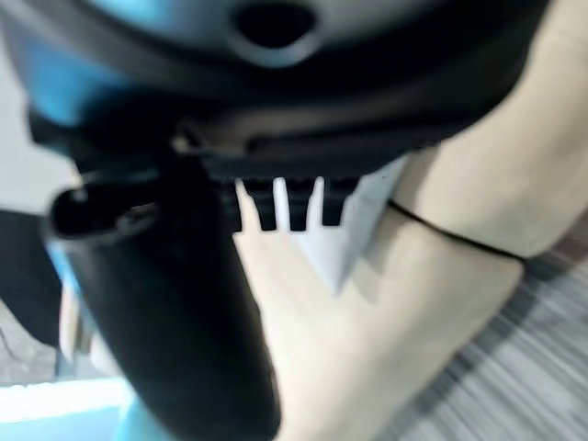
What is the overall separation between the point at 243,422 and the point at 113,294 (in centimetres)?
5.6

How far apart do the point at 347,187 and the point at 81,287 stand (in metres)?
0.112

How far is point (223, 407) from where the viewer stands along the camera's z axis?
78 millimetres

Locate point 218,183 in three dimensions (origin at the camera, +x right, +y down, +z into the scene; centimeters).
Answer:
(-2.7, -1.7, 10.1)

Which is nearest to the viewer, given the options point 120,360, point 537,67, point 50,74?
point 50,74

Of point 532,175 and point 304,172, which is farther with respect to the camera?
point 532,175

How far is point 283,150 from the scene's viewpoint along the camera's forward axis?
0.199 ft

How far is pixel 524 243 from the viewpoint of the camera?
0.307 m

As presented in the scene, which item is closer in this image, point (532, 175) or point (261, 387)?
point (261, 387)

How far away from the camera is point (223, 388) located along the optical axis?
0.076m

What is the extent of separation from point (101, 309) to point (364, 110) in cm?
6.7

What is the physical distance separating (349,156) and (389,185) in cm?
23.4

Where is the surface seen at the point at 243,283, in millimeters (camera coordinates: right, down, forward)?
(-14, 15, 78)

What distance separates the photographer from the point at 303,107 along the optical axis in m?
0.052

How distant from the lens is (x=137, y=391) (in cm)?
6.7

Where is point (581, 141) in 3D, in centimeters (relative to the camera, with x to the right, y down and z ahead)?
(26.3, -8.1, 24.9)

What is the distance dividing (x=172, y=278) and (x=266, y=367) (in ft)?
0.155

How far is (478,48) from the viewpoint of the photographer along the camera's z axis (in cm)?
4.6

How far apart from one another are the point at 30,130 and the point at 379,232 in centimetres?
29.8

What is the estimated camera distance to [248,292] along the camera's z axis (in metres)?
0.081

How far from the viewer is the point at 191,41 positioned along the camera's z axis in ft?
0.135

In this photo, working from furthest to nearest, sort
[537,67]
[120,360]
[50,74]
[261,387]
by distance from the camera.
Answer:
[537,67]
[261,387]
[120,360]
[50,74]
